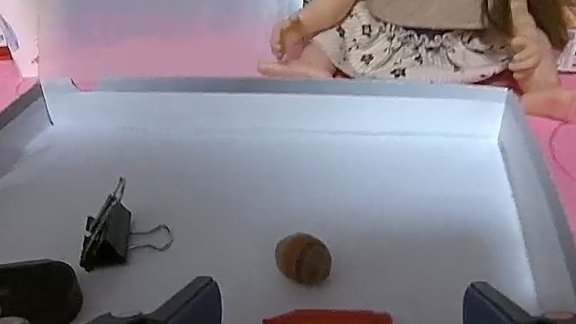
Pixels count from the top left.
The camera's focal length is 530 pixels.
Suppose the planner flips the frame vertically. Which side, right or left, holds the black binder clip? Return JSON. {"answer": "left"}
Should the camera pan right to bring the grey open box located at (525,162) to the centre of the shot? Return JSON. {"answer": "yes"}
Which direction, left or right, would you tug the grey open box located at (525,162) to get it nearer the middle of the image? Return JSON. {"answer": "left"}
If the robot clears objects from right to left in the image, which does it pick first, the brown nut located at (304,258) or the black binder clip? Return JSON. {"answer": "the brown nut"}
